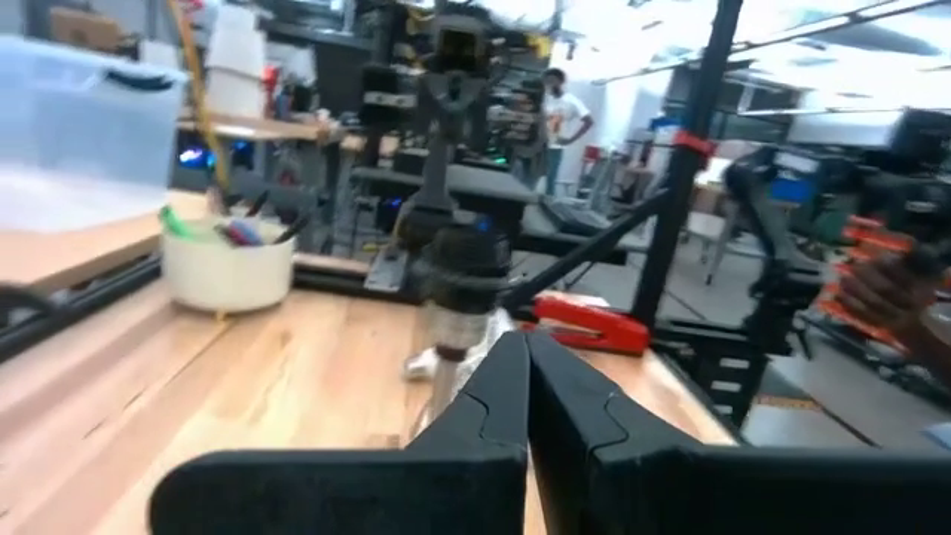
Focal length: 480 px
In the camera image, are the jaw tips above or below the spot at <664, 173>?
Below
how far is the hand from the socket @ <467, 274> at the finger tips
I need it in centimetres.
Approx. 14.2 cm
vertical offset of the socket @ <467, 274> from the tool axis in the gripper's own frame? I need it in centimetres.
Down by 3.1 cm
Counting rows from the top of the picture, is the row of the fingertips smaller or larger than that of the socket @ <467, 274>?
Larger
